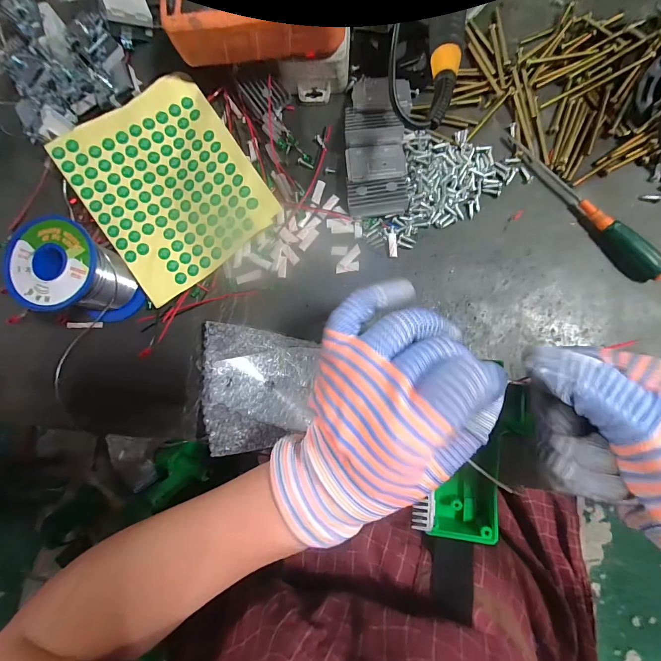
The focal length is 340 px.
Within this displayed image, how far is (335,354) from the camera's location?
0.582 feet

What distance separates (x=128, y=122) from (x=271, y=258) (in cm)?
16.3

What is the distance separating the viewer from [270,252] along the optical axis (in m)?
0.27

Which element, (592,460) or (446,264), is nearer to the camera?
(592,460)

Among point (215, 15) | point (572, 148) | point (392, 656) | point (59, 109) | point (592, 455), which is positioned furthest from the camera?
point (59, 109)

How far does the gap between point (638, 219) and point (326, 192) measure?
0.24 metres

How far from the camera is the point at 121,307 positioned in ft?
0.93

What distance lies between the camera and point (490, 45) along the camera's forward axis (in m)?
0.27

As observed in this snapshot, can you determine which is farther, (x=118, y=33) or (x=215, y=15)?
(x=118, y=33)

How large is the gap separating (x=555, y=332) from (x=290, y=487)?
0.717 ft

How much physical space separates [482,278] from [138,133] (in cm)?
30.3

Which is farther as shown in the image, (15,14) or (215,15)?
(15,14)

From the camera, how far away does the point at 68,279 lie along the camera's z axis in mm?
227

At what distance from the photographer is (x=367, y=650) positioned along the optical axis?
8.01 inches

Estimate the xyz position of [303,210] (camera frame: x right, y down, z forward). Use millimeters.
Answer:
(-22, -98, 272)

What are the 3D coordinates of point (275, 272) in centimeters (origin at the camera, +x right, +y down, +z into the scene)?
(-4.5, -4.7, 27.2)

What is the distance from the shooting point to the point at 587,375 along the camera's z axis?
145 mm

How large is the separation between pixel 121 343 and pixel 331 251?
21.9 cm

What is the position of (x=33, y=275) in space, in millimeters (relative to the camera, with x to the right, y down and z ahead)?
(-205, -38, 232)

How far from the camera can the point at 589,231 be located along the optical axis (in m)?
0.26

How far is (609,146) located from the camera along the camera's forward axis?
26.2 centimetres

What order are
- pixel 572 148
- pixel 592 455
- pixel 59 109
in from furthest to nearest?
pixel 59 109 → pixel 572 148 → pixel 592 455

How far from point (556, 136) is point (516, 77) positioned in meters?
0.06
